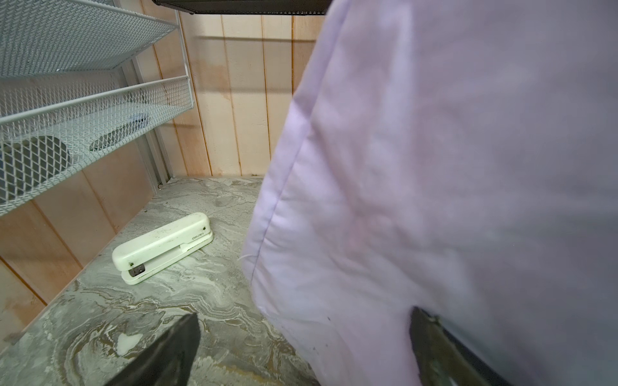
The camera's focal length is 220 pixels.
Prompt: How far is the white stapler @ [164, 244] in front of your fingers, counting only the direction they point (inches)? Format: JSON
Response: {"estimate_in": 5.7}

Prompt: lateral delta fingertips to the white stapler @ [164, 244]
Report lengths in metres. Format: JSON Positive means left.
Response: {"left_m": 0.166}

